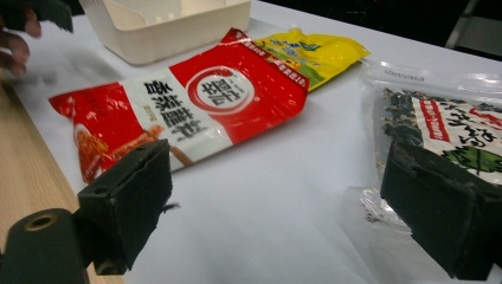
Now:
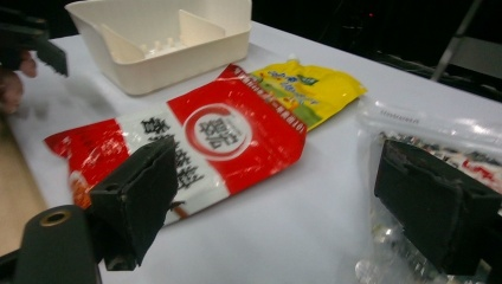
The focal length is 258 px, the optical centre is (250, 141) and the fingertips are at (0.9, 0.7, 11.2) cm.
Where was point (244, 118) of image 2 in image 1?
[246, 78]
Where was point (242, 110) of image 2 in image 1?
[244, 71]
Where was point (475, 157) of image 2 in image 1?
[483, 108]
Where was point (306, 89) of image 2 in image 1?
[308, 54]
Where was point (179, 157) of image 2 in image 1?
[182, 114]
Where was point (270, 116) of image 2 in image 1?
[273, 75]
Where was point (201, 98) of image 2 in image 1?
[203, 62]
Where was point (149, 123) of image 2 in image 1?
[152, 85]
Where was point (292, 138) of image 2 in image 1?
[295, 93]
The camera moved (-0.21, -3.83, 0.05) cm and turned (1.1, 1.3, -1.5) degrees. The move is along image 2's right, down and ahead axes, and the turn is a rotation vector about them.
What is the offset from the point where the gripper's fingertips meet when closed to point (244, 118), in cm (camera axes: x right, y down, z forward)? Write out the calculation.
Match in image 1: (246, 78)
Lens distortion: small
Without the rotation = (246, 78) rotated by (-1.1, -1.3, 1.5) degrees = (242, 83)
Parallax in y = 83 - 118 = -35 px
Pixels from centre = 83 - 141 = -58 px
Depth = (focal length × move down - pixels from centre × move ahead) / parallax = (258 × (-3.83) - (-58) × 0.05) / (-35) = (-988.14 - (-2.9)) / (-35) = -985.24 / (-35) = 28.1 cm
Right of the camera = (x - centre x) × depth / focal length = (244 - 250) × 28.1 / 258 = -0.7 cm
Down from the camera = (y - centre y) × depth / focal length = (118 - 141) × 28.1 / 258 = -2.5 cm
From the fingertips = (right, down, depth) - fingertips = (-0.7, -2.5, 28.1) - (0.9, 0.7, 11.2) = (-1.6, -3.2, 16.9) cm
Is that point where the fingertips would close? no
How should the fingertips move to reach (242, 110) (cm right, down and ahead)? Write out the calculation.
Match in image 1: (244, 71)
Lens distortion: small
Without the rotation = (244, 71) rotated by (-1.1, -1.3, 1.5) degrees = (240, 76)
Parallax in y = 76 - 110 = -34 px
Pixels from centre = 76 - 141 = -65 px
Depth = (focal length × move down - pixels from centre × move ahead) / parallax = (258 × (-3.83) - (-65) × 0.05) / (-34) = (-988.14 - (-3.25)) / (-34) = -984.89 / (-34) = 29.0 cm
Right of the camera = (x - centre x) × depth / focal length = (242 - 250) × 29.0 / 258 = -0.9 cm
Down from the camera = (y - centre y) × depth / focal length = (110 - 141) × 29.0 / 258 = -3.5 cm
From the fingertips = (right, down, depth) - fingertips = (-0.9, -3.5, 29.0) - (0.9, 0.7, 11.2) = (-1.8, -4.2, 17.8) cm
Is that point where the fingertips would close? no
